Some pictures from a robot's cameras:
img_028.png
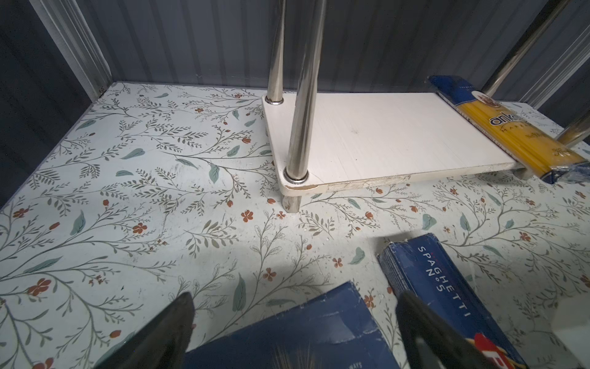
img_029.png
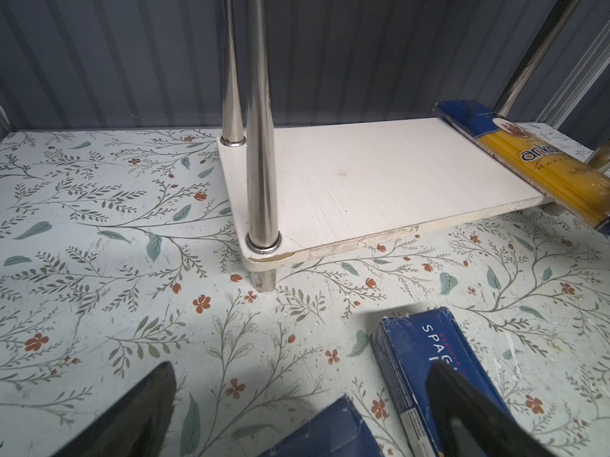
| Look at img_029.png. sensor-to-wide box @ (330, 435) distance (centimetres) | 12.9 |
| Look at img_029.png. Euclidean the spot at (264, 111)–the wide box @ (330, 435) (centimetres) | 15.9 |
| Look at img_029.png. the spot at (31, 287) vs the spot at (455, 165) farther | spot at (455, 165) |
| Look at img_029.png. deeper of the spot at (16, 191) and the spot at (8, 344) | spot at (16, 191) |
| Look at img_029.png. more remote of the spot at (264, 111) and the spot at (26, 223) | spot at (26, 223) |
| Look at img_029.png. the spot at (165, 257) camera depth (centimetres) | 27.2 |
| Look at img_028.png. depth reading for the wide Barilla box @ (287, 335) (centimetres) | 14.3 |
